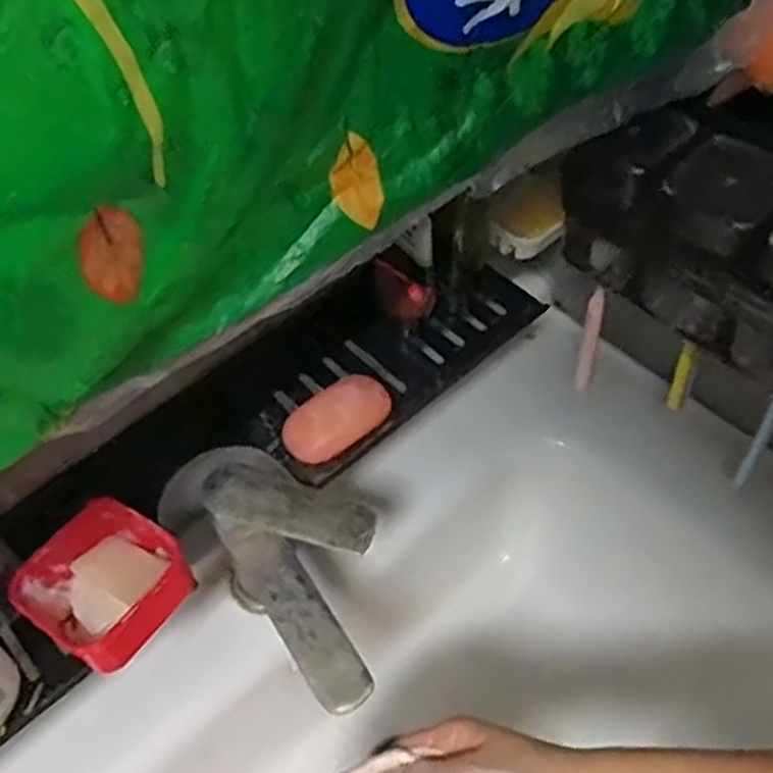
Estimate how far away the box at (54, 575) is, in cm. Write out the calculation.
Opposite edges: (162, 527), (55, 645)
Actual span: about 10.1 cm
Span in pixels = sqrt((162 - 55)^2 + (645 - 527)^2) = 159 px
Focal length: about 810 px
Depth = focal length * actual span / span in pixels = 810 * 10.1 / 159 = 51.5 cm
